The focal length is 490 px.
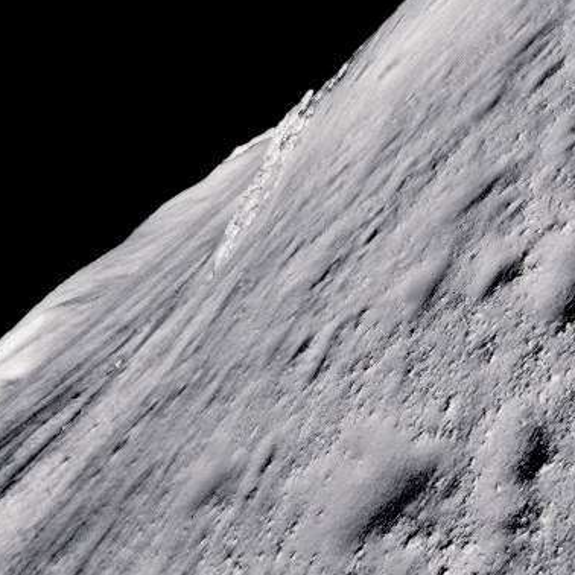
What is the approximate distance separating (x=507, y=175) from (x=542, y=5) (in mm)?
5668

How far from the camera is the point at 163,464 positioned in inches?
421

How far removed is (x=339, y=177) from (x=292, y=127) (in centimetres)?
1169

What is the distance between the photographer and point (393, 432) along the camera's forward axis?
487cm

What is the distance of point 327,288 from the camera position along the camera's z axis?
29.7 ft

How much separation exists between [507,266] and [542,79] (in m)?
3.98

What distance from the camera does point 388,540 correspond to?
162 inches

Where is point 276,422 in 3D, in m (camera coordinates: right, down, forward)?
(-0.10, 1.90, 7.38)

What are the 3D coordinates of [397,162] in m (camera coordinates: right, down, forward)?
(2.46, -2.79, 10.26)

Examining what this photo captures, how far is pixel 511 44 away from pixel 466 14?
486cm

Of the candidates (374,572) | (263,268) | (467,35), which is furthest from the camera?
(263,268)

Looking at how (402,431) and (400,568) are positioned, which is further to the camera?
(402,431)

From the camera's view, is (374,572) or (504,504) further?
(374,572)

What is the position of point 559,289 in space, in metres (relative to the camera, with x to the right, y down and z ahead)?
(2.41, 0.02, 4.03)

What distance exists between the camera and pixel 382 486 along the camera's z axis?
4553 mm

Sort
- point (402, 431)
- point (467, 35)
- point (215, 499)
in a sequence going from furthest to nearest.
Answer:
1. point (467, 35)
2. point (215, 499)
3. point (402, 431)

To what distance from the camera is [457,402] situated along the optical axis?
14.2 feet

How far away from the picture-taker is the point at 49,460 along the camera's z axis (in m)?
24.7

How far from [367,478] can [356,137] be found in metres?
11.6

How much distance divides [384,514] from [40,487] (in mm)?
21729

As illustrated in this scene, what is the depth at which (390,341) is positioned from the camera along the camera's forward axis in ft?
19.6

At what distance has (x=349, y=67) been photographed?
21.4 meters

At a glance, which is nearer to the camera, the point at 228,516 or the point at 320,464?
the point at 320,464
